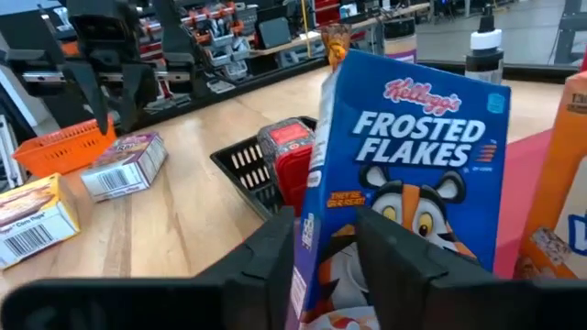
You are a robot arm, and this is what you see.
**Question:** Is the pointing axis of your fingers within 0.5 inches of the blue box seen at (380, 159)?
A. No
B. Yes
**Answer:** A

**Question:** The blue box seen at (380, 159) — how far ahead of the fingertips along the approach axis?
**Answer:** 0.3 inches

